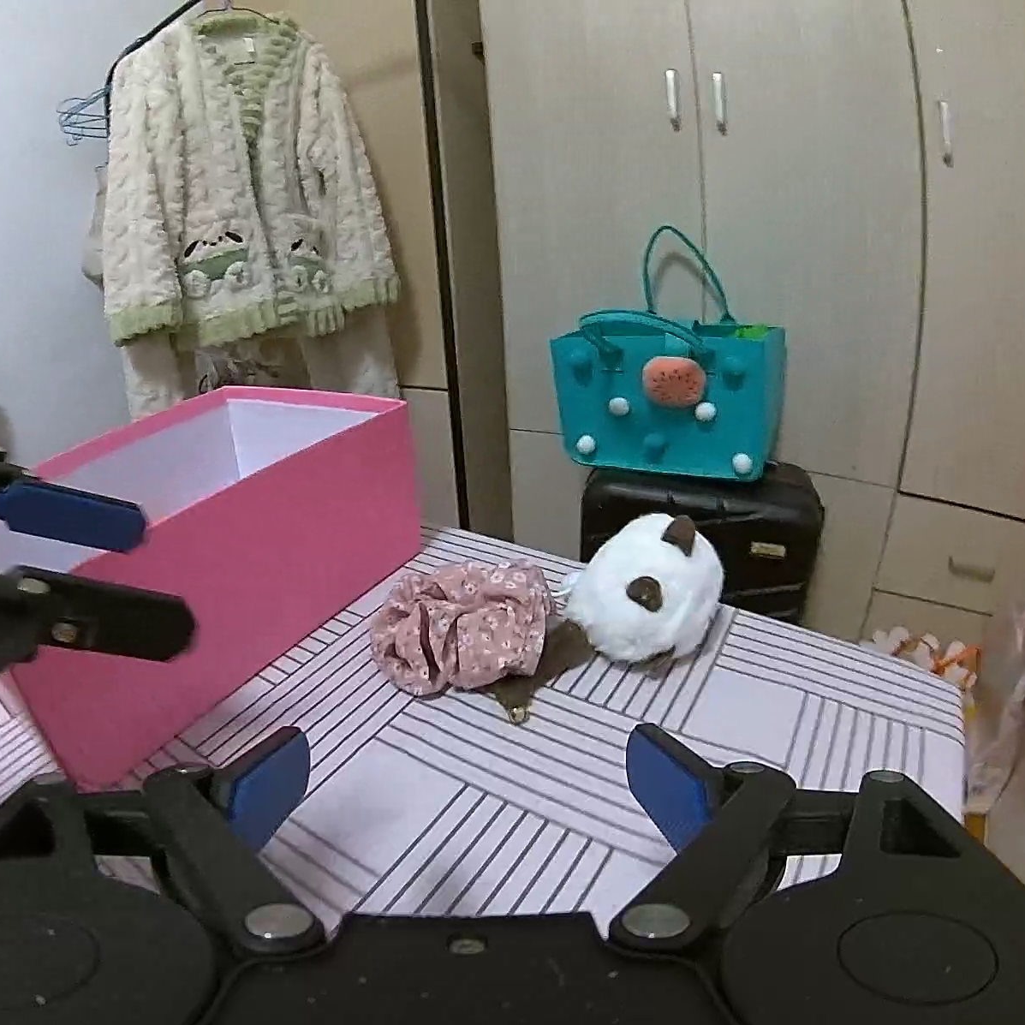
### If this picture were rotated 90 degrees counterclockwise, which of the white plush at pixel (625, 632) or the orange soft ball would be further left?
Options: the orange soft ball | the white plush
the orange soft ball

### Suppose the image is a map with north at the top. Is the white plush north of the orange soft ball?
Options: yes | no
no

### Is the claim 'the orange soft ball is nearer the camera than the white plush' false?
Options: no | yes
yes

